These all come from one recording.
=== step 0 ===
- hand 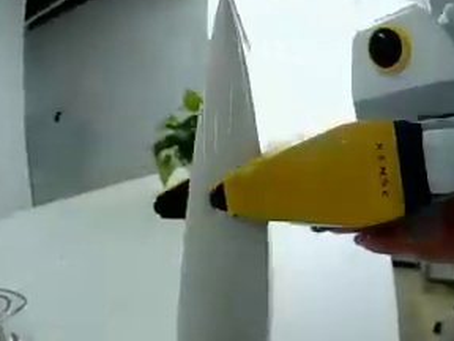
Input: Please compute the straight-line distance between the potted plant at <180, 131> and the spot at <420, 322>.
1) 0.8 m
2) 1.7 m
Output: 2) 1.7 m
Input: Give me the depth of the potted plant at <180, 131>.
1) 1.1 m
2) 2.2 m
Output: 1) 1.1 m
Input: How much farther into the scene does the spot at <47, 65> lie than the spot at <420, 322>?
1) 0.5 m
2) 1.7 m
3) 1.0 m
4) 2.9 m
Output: 2) 1.7 m
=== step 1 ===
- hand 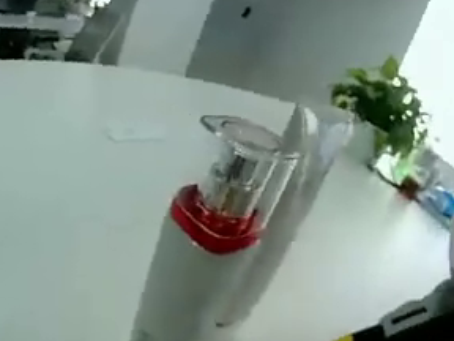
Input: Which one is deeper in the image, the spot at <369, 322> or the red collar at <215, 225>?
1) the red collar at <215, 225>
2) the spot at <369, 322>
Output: 2) the spot at <369, 322>
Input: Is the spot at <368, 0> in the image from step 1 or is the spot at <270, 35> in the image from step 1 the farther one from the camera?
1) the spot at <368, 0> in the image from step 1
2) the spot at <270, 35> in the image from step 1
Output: 2) the spot at <270, 35> in the image from step 1
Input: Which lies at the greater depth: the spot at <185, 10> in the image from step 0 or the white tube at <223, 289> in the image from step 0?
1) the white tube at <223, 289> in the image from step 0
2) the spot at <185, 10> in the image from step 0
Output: 2) the spot at <185, 10> in the image from step 0
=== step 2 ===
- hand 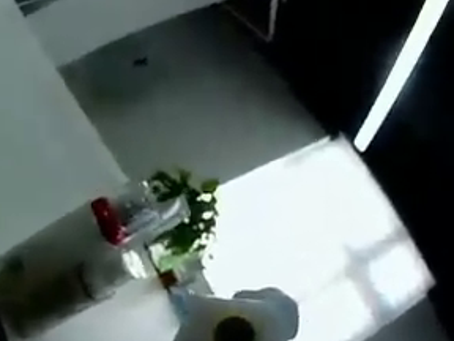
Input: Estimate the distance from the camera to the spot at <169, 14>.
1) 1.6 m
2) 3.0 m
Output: 2) 3.0 m
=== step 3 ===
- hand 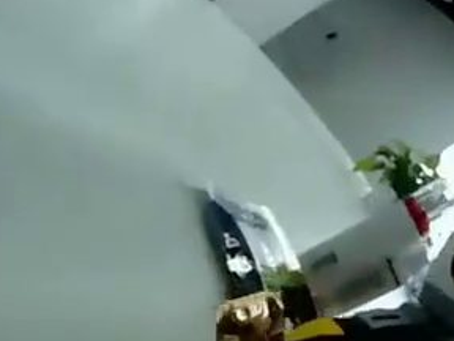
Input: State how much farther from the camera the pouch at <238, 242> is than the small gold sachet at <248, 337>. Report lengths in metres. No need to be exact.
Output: 0.1 m
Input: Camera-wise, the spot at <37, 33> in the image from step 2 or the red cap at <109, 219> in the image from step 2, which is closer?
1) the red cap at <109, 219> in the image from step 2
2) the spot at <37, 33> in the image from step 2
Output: 1) the red cap at <109, 219> in the image from step 2
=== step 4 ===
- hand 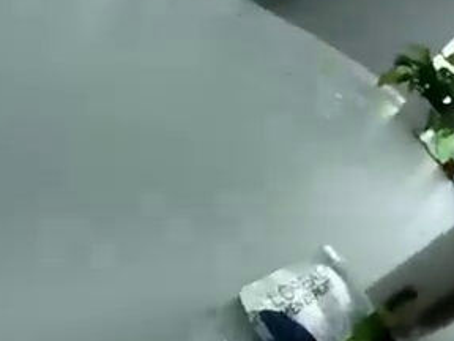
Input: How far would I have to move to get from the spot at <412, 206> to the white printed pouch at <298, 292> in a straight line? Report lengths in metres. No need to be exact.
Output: 0.4 m
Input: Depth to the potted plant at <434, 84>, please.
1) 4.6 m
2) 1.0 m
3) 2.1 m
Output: 2) 1.0 m
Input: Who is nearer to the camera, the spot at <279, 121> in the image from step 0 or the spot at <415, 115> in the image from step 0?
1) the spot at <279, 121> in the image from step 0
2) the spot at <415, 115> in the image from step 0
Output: 2) the spot at <415, 115> in the image from step 0
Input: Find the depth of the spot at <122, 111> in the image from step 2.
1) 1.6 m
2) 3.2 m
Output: 2) 3.2 m
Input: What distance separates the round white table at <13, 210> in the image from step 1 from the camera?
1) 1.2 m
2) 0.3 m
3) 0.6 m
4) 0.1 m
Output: 2) 0.3 m
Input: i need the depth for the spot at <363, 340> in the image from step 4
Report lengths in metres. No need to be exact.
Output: 0.2 m
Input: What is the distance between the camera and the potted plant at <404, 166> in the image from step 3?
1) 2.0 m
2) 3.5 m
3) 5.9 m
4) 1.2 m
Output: 4) 1.2 m
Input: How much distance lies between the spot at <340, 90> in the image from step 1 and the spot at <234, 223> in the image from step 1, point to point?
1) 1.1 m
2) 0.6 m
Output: 1) 1.1 m
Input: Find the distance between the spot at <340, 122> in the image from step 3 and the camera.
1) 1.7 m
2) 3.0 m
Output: 2) 3.0 m
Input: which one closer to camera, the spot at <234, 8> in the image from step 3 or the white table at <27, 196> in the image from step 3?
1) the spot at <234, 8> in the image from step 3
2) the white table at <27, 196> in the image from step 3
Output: 2) the white table at <27, 196> in the image from step 3
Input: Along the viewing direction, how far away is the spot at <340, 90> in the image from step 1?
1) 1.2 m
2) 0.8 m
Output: 1) 1.2 m
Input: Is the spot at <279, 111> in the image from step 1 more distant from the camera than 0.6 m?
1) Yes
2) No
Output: 1) Yes
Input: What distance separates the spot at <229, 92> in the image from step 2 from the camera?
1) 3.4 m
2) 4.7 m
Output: 1) 3.4 m
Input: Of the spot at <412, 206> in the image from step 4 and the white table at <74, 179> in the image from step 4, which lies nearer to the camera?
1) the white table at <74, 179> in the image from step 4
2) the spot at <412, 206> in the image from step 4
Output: 1) the white table at <74, 179> in the image from step 4
